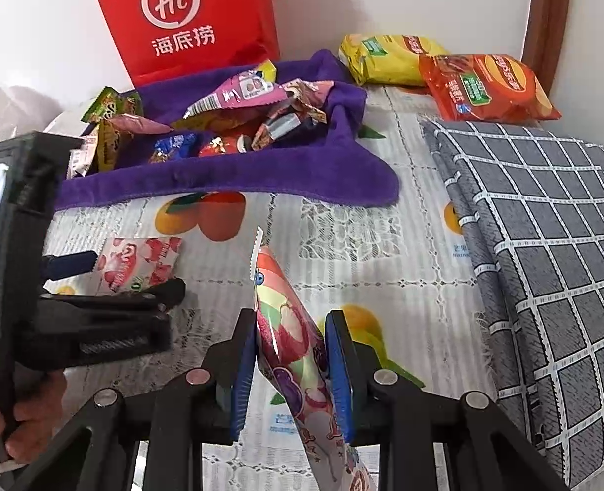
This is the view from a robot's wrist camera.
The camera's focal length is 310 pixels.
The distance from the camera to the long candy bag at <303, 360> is one hundred millimetres.
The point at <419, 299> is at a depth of one hundred ninety millimetres.
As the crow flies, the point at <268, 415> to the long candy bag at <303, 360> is seventy-nine millimetres.
